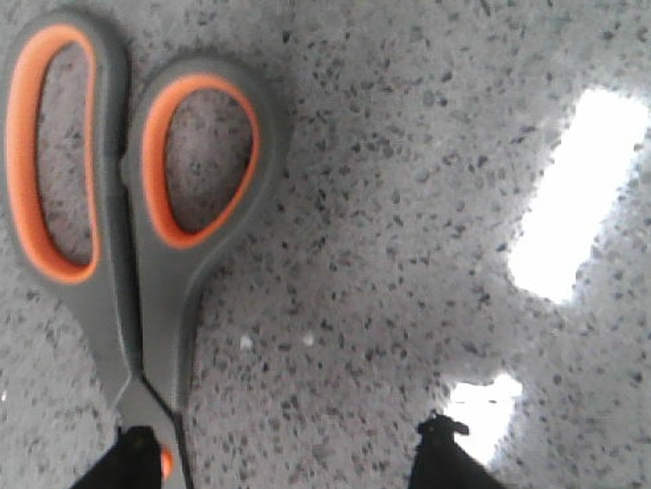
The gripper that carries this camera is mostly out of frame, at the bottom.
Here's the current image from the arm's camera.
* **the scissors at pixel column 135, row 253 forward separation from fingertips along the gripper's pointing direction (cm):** 7
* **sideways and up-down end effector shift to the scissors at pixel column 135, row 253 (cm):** left by 4; up by 2
